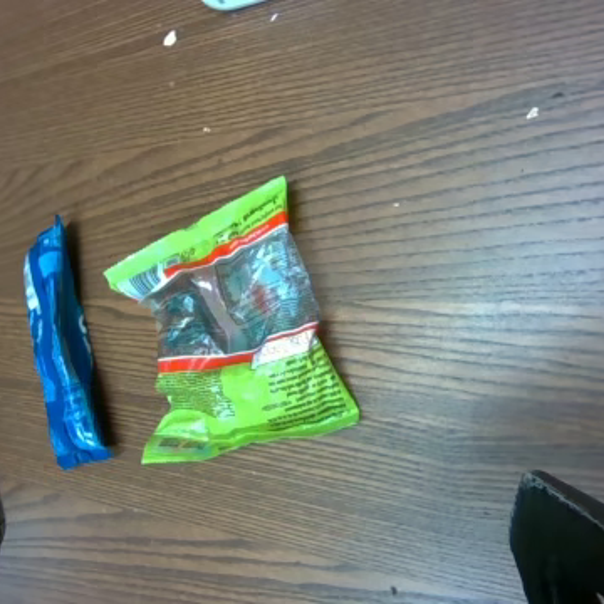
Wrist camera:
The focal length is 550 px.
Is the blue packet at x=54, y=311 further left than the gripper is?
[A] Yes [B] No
A
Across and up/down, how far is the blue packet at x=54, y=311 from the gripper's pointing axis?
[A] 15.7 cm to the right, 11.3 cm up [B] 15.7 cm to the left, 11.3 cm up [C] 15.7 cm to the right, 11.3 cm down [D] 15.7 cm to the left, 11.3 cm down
D
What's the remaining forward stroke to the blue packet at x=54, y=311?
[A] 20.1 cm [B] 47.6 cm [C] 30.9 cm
C
